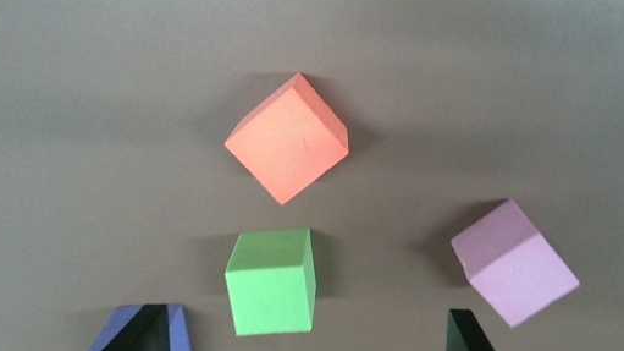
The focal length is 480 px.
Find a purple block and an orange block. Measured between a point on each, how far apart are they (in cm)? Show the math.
Purple block: at (509, 261), depth: about 35.1 cm
Orange block: at (290, 141), depth: about 32.0 cm
Difference in the image plane: about 18.3 cm
Depth difference = 35.1 - 32.0 = 3.1 cm
Total distance = sqrt(difference in the image plane^2 + depth difference^2) = sqrt(18.3^2 + 3.1^2) = 18.6 cm
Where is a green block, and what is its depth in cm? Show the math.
Pixel: (270, 273)
Opposite edges: (267, 231), (274, 333)
Apparent size = sqrt((274 - 267)^2 + (333 - 231)^2) = 102 px
Actual size: about 8.2 cm
Depth = focal length * actual size / apparent size = 480 * 8.2 / 102 = 38.6 cm
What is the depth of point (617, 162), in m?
0.389
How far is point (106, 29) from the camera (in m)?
0.352
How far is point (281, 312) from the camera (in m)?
0.368
